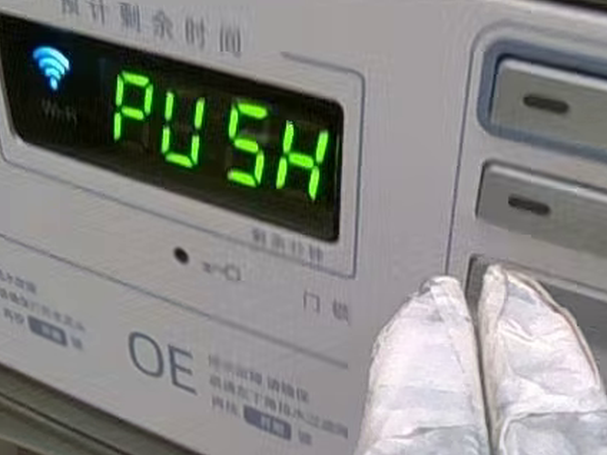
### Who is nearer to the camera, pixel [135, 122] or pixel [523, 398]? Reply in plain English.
Weighing pixel [135, 122] against pixel [523, 398] for camera distance, the nearer is pixel [523, 398].

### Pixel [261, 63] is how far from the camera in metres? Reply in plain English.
Relative to the camera, pixel [261, 63] sits at a depth of 0.148 meters.

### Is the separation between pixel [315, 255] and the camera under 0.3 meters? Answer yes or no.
Yes

